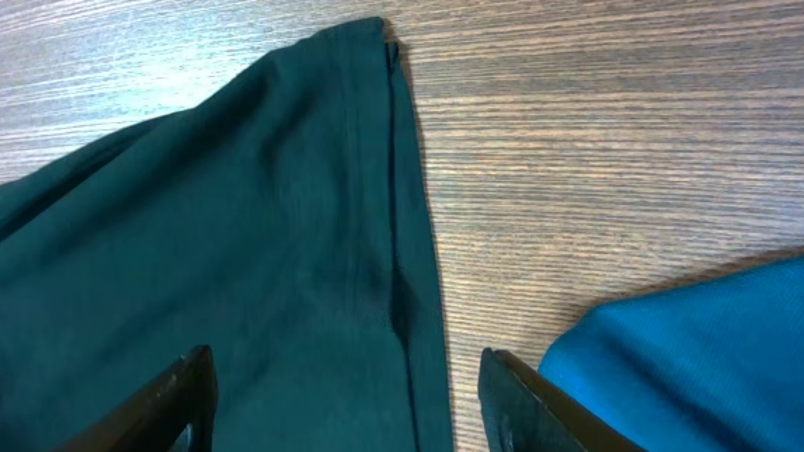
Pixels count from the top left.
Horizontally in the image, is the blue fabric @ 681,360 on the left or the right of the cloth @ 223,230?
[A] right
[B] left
A
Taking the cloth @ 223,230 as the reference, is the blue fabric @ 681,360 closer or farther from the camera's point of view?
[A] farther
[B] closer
B
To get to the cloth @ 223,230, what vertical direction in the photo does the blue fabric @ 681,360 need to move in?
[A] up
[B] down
A
